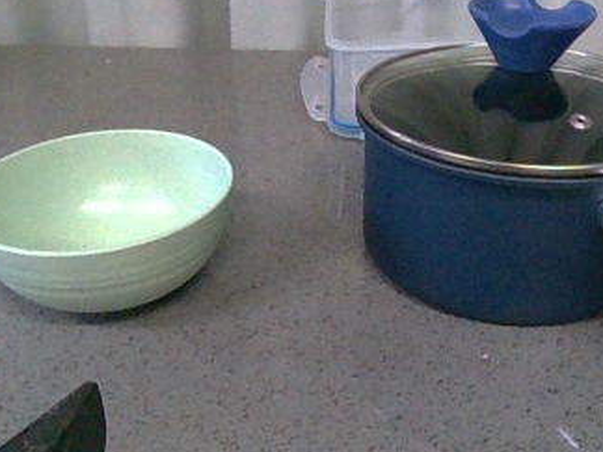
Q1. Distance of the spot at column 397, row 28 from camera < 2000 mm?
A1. Yep

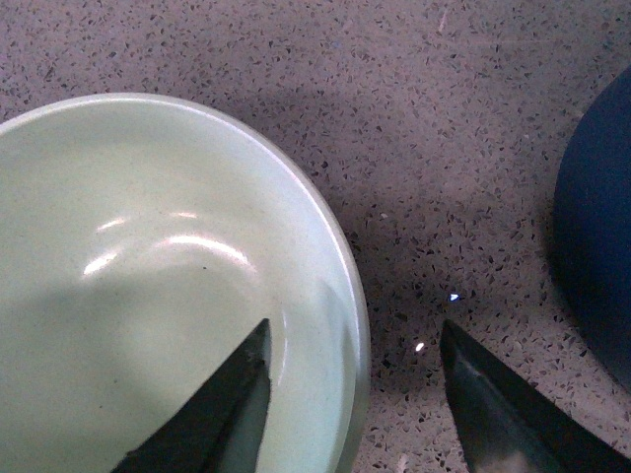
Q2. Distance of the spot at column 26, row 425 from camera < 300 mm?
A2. Yep

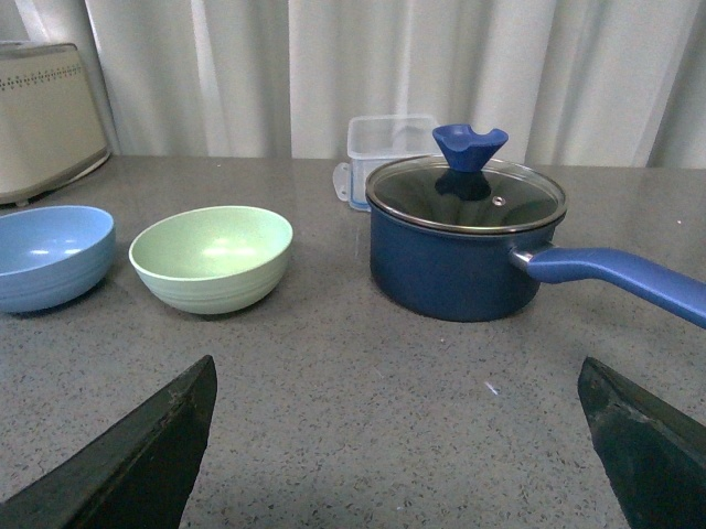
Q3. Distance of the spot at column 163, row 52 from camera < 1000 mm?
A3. Yep

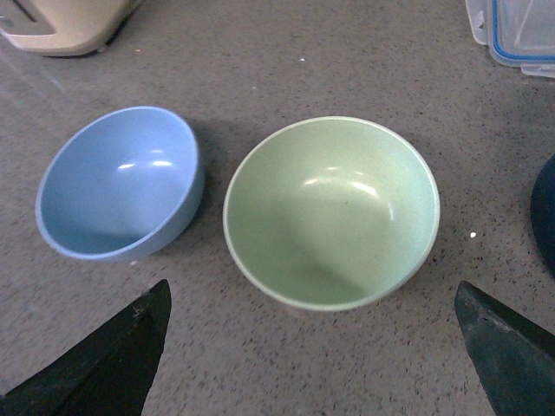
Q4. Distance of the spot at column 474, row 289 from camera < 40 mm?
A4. Nope

